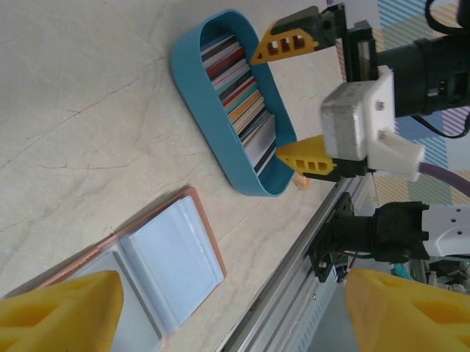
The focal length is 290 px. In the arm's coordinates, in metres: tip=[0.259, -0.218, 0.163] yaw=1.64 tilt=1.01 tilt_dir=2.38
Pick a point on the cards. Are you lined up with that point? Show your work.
Cards: pixel (241, 99)
Where the gripper would land, going straight down: (60, 254)
Error right in the picture ≈ 0.152 m
Error up in the picture ≈ 0.148 m
Picture right, in the arm's axes = (cos(yaw), sin(yaw)) = (cos(1.64), sin(1.64)) = (-0.069, 0.998)
Picture up, in the arm's axes = (-sin(yaw), cos(yaw)) = (-0.998, -0.069)
Move = error right × picture right + error up × picture up = 0.152 × (-0.069, 0.998) + 0.148 × (-0.998, -0.069) = (-0.158, 0.141) m
Target = tip + move = (0.259, -0.218) + (-0.158, 0.141) = (0.101, -0.077) m
Length of the move = √((-0.158)² + 0.141²) = 0.212 m
Lined up (within 0.02 m)? 0.212 ≥ 0.02, so no
